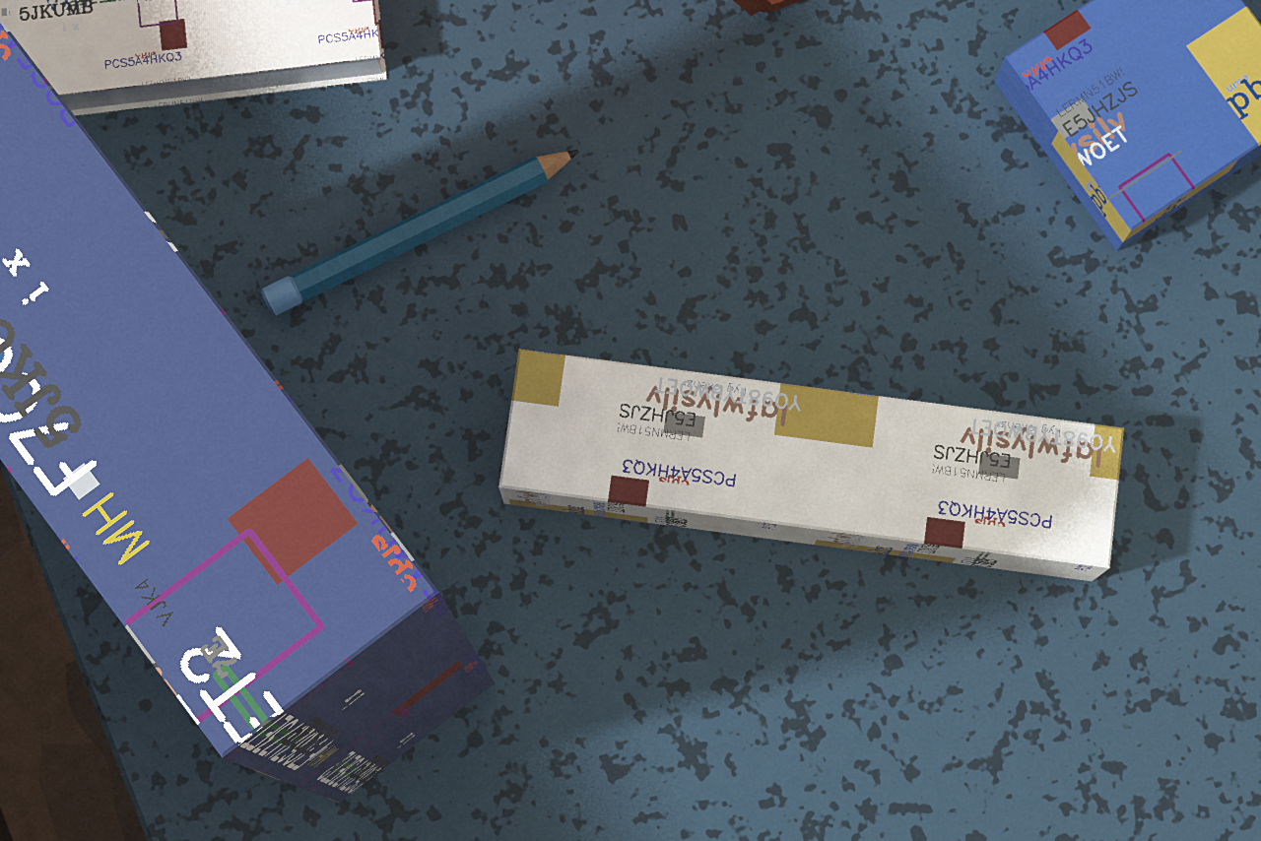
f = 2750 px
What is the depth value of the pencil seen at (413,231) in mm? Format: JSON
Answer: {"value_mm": 904}
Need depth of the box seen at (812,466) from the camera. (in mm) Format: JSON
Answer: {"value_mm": 862}
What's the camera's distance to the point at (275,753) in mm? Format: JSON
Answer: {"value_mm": 684}
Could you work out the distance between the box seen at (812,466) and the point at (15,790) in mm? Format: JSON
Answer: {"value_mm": 923}
